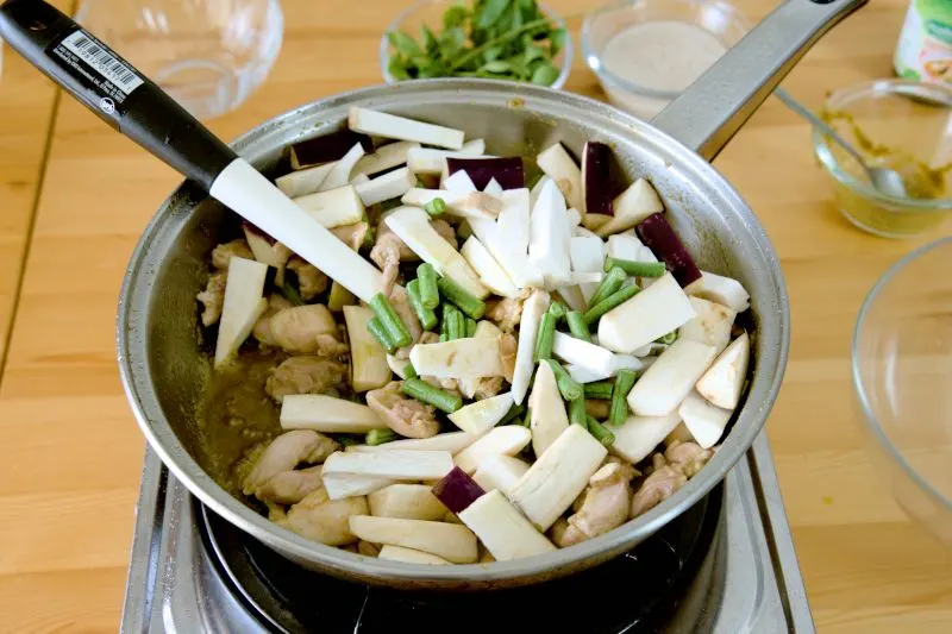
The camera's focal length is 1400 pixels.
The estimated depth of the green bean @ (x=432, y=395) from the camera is 24.6 inches.
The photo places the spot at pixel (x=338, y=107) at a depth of 27.6 inches.
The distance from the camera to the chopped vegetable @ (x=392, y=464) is 23.9 inches.
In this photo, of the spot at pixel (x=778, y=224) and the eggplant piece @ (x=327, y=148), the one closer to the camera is the eggplant piece @ (x=327, y=148).
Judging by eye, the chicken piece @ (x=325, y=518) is 23.6 inches from the camera.
